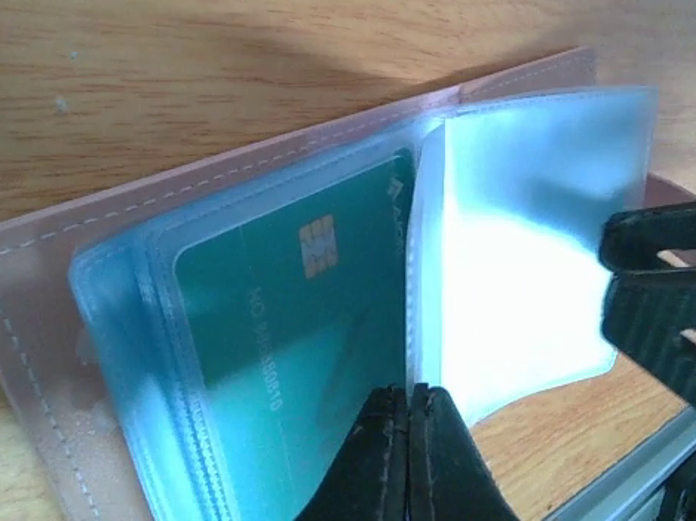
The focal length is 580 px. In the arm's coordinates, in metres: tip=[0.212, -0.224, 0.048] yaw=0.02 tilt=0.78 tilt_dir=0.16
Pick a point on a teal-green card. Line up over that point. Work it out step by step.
Teal-green card: at (284, 324)
Going straight down, the gripper lands at: (295, 339)
Offset right in the image ~ -0.002 m
Offset up in the image ~ 0.004 m
Image right, in the arm's axes = (cos(yaw), sin(yaw)) = (cos(0.02), sin(0.02)) = (1.000, 0.020)
Image up, in the arm's axes = (-sin(yaw), cos(yaw)) = (-0.020, 1.000)
Move = offset right * image right + offset up * image up = -0.002 * (1.000, 0.020) + 0.004 * (-0.020, 1.000) = (-0.002, 0.004) m
Target = tip + move = (0.212, -0.224) + (-0.002, 0.004) = (0.210, -0.220) m
Distance to move = sqrt((-0.002)**2 + 0.004**2) = 0.004 m
Lined up before moving (within 0.02 m)? 0.004 < 0.02, so yes
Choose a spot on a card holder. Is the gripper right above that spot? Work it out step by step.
Card holder: at (39, 293)
Going straight down, the gripper lands at: (295, 339)
Offset right in the image ~ -0.041 m
Offset up in the image ~ 0.023 m
Image right, in the arm's axes = (cos(yaw), sin(yaw)) = (cos(0.02), sin(0.02)) = (1.000, 0.020)
Image up, in the arm's axes = (-sin(yaw), cos(yaw)) = (-0.020, 1.000)
Move = offset right * image right + offset up * image up = -0.041 * (1.000, 0.020) + 0.023 * (-0.020, 1.000) = (-0.041, 0.022) m
Target = tip + move = (0.212, -0.224) + (-0.041, 0.022) = (0.171, -0.202) m
Distance to move = sqrt((-0.041)**2 + 0.022**2) = 0.047 m
Lined up (within 0.02 m)? 0.047 >= 0.02, so no
